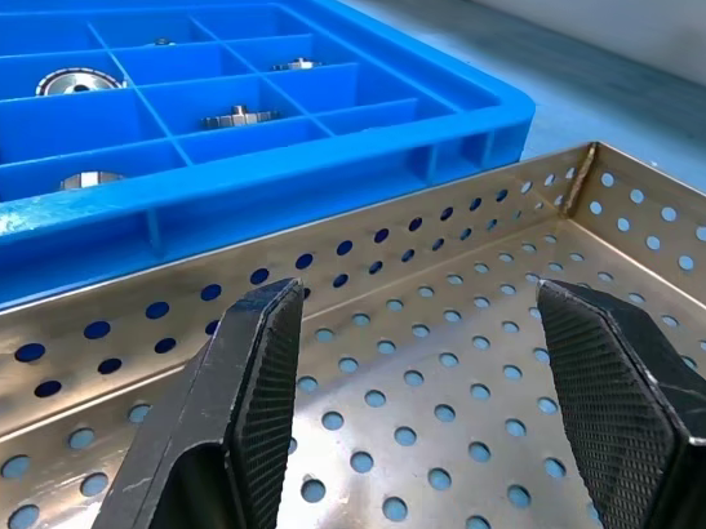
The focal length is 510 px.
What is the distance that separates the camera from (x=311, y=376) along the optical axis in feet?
0.511

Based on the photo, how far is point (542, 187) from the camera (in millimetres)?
213

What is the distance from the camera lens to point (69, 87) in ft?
0.707

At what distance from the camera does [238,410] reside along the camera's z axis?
0.065m

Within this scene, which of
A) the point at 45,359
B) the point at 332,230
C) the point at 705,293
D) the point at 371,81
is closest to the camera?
the point at 45,359

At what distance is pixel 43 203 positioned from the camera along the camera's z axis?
0.375ft

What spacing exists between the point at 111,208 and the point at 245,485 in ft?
0.256

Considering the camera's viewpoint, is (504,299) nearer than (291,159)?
No

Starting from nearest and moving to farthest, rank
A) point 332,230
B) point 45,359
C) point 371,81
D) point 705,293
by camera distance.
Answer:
point 45,359 < point 332,230 < point 705,293 < point 371,81

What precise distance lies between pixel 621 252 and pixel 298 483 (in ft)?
0.559

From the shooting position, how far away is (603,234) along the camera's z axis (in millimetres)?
225

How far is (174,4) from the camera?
29.2 cm

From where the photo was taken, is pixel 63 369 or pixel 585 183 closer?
pixel 63 369

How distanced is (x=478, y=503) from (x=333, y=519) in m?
0.037

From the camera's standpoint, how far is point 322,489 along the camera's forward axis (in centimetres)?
13.0

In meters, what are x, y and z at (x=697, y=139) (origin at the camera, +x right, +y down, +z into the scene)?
(0.222, -0.080, 0.318)

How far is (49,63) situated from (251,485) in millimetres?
237

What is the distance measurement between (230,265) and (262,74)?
0.132 metres

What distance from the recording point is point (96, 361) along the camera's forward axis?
13.3 centimetres

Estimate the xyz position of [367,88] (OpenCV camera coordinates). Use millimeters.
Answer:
(7, -91, 260)

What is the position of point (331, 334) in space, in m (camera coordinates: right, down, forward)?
(-0.007, 0.023, 0.169)

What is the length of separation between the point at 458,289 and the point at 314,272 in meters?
0.061
